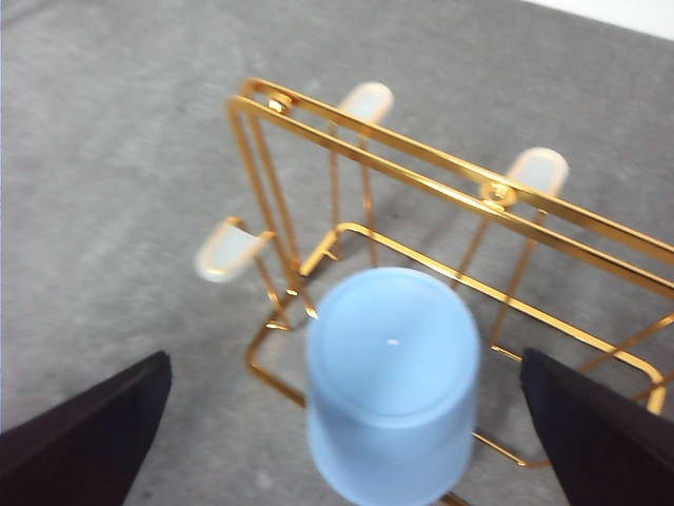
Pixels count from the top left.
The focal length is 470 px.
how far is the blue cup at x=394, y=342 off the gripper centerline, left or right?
right by 1.5 cm
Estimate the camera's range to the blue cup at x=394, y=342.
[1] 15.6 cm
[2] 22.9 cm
[1]
